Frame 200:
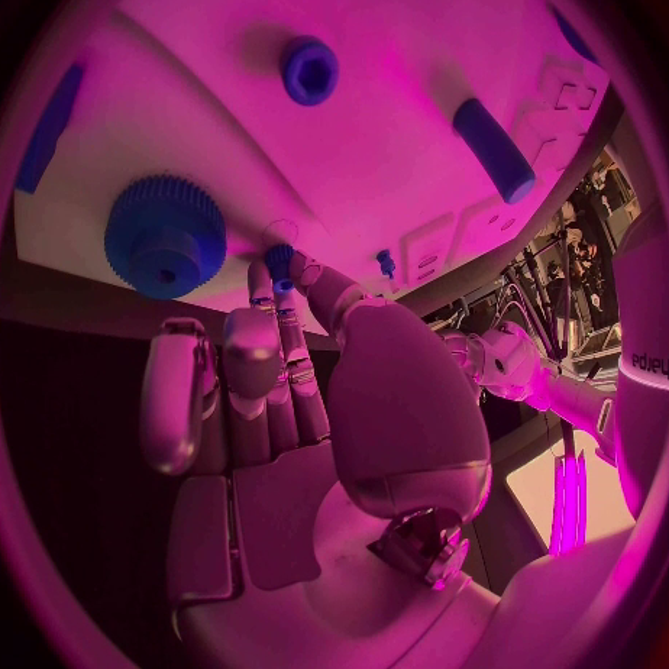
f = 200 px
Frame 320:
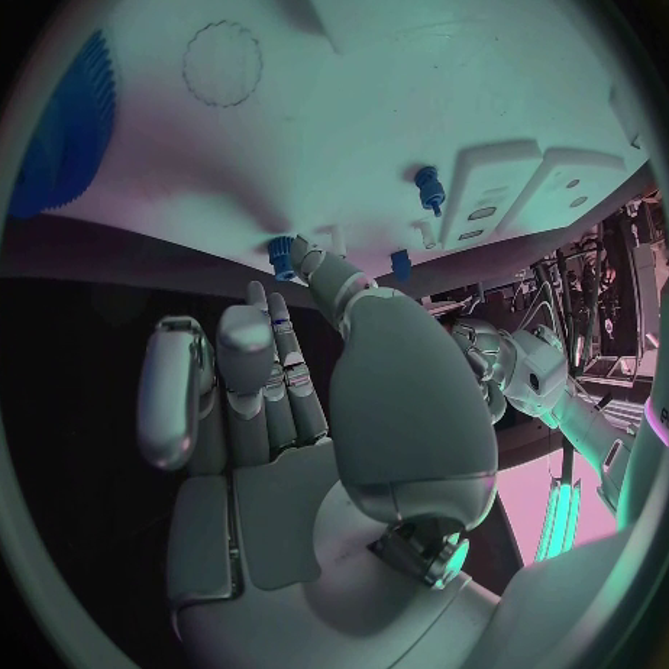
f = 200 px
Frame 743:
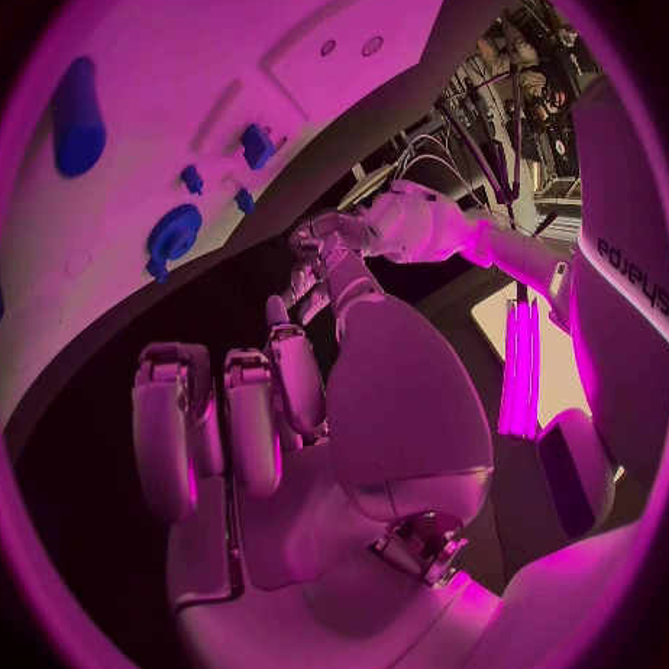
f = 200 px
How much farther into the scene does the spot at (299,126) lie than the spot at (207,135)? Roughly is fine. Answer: About 71 millimeters
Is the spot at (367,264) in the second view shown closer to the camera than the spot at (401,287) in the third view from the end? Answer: Yes
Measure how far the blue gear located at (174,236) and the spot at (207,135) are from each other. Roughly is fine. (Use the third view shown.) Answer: About 89 millimeters
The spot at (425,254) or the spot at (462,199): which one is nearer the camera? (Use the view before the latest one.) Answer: The spot at (462,199)
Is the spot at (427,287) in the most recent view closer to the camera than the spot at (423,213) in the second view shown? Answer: No
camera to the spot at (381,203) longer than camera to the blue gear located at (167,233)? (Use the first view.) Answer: Yes
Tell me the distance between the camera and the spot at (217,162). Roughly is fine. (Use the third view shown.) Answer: About 130 millimeters
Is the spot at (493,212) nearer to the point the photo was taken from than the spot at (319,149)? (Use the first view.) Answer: No
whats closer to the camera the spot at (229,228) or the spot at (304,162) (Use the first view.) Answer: The spot at (304,162)
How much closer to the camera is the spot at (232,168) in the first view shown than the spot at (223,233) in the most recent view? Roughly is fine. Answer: 216 millimeters
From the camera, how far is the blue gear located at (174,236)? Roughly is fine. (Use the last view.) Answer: About 140 millimeters
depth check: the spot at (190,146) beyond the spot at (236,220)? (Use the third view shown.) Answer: No
